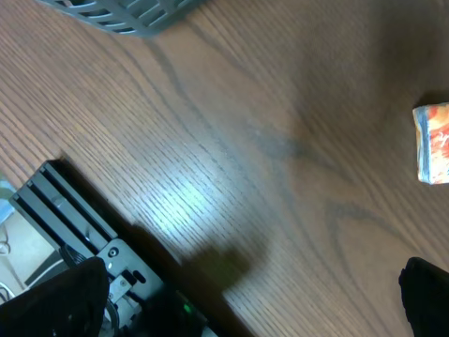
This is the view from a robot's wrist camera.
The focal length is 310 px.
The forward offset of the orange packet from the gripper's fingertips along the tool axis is 19.0 cm.
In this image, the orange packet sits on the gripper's right.
